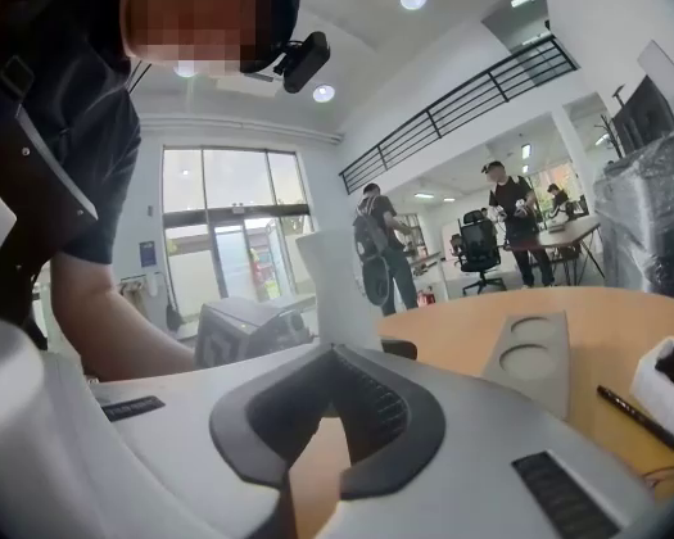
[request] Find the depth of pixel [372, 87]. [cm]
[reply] 490.6 cm
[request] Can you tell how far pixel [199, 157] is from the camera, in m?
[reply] 4.421 m
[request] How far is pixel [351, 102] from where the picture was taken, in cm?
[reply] 570.0 cm
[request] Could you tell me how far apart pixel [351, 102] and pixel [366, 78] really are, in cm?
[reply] 107.4 cm
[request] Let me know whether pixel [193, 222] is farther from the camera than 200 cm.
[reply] yes
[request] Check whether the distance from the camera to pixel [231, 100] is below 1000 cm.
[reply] yes
